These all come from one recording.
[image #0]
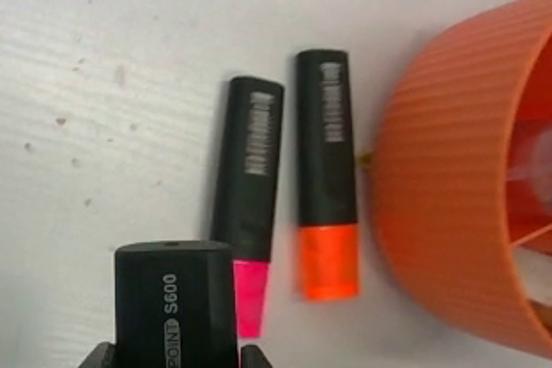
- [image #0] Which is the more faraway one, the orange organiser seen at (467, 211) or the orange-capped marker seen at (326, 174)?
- the orange-capped marker
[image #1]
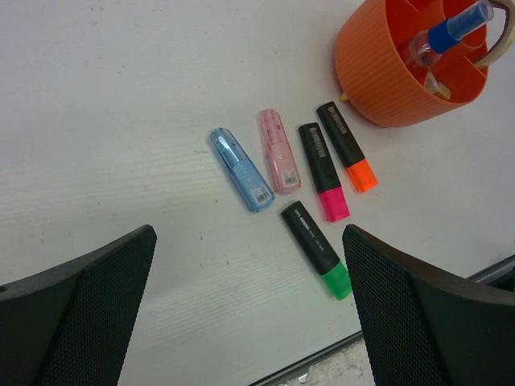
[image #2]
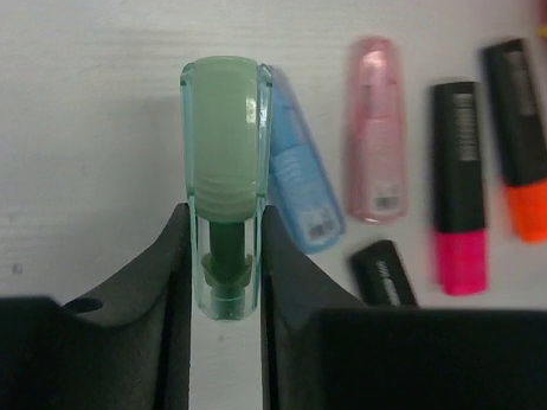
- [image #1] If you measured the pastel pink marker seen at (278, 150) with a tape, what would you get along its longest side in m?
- 0.085 m
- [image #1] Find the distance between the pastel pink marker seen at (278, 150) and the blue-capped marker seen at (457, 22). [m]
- 0.175 m
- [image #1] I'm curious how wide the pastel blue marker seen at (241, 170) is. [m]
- 0.024 m
